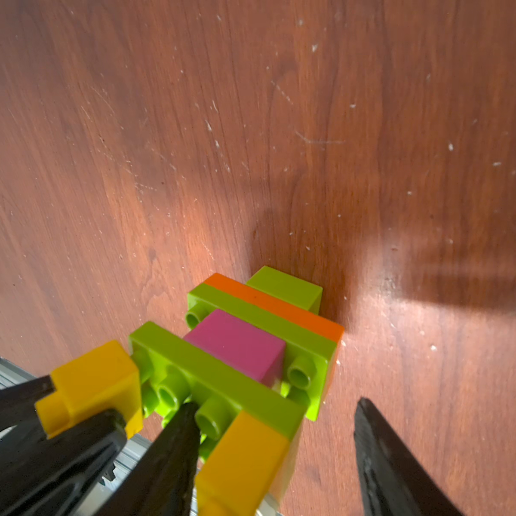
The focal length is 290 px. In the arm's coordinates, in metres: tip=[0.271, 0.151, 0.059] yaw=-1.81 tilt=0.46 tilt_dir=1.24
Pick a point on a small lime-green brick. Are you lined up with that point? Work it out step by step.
Small lime-green brick: at (272, 282)
Going straight down, the gripper lands at: (297, 388)
Offset right in the picture ≈ -0.026 m
Offset up in the picture ≈ 0.019 m
Picture right, in the arm's axes = (cos(yaw), sin(yaw)) = (cos(-1.81), sin(-1.81)) = (-0.237, -0.972)
Picture up, in the arm's axes = (-sin(yaw), cos(yaw)) = (0.972, -0.237)
Move = offset right * picture right + offset up * picture up = -0.026 * (-0.237, -0.972) + 0.019 * (0.972, -0.237) = (0.025, 0.021) m
New position = tip + move = (0.271, 0.151) + (0.025, 0.021) = (0.296, 0.172) m
Length of the move = sqrt(0.025^2 + 0.021^2) = 0.033 m
Lined up (within 0.02 m)? 0.033 >= 0.02, so no
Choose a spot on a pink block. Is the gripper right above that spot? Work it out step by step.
Pink block: at (231, 339)
Going straight down, the gripper lands at: (297, 388)
Offset right in the picture ≈ -0.021 m
Offset up in the picture ≈ 0.020 m
Picture right, in the arm's axes = (cos(yaw), sin(yaw)) = (cos(-1.81), sin(-1.81)) = (-0.237, -0.972)
Picture up, in the arm's axes = (-sin(yaw), cos(yaw)) = (0.972, -0.237)
Move = offset right * picture right + offset up * picture up = -0.021 * (-0.237, -0.972) + 0.020 * (0.972, -0.237) = (0.024, 0.016) m
New position = tip + move = (0.271, 0.151) + (0.024, 0.016) = (0.295, 0.167) m
Length of the move = sqrt(0.024^2 + 0.016^2) = 0.029 m
Lined up (within 0.02 m)? 0.029 >= 0.02, so no
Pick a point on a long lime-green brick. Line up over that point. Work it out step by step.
Long lime-green brick: at (160, 348)
Going straight down, the gripper lands at: (297, 388)
Offset right in the picture ≈ -0.037 m
Offset up in the picture ≈ 0.022 m
Picture right, in the arm's axes = (cos(yaw), sin(yaw)) = (cos(-1.81), sin(-1.81)) = (-0.237, -0.972)
Picture up, in the arm's axes = (-sin(yaw), cos(yaw)) = (0.972, -0.237)
Move = offset right * picture right + offset up * picture up = -0.037 * (-0.237, -0.972) + 0.022 * (0.972, -0.237) = (0.030, 0.031) m
New position = tip + move = (0.271, 0.151) + (0.030, 0.031) = (0.301, 0.182) m
Length of the move = sqrt(0.030^2 + 0.031^2) = 0.043 m
Already lined up (within 0.02 m)? 0.043 >= 0.02, so no
